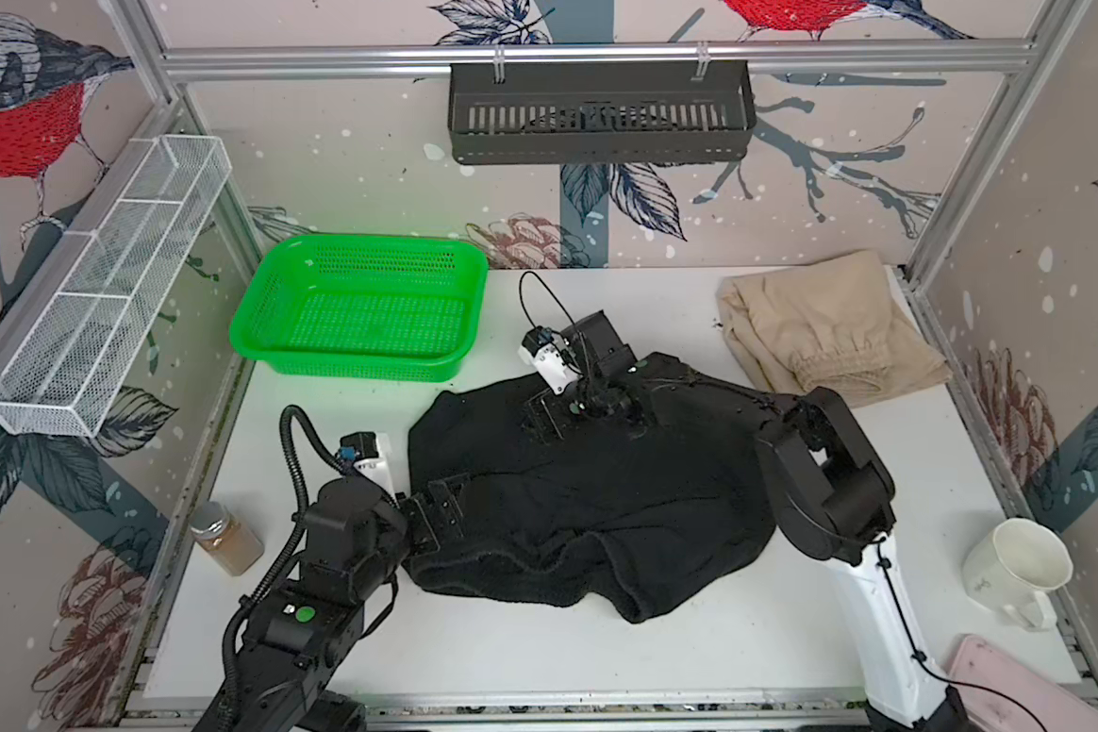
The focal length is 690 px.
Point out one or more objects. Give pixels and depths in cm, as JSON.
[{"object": "white mug", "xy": [1009, 570], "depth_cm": 78.0}]
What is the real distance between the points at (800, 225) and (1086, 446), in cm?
53.1
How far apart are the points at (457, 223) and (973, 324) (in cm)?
86.8
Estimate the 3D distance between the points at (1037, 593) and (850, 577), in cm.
33.5
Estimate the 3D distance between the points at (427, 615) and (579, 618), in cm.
19.2
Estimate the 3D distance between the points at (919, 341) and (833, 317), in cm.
14.5
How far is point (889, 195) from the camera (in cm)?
115.3
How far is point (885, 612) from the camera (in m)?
0.612
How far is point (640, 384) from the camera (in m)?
0.752
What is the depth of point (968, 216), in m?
1.131
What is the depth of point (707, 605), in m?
0.862
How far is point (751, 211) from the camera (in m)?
1.183
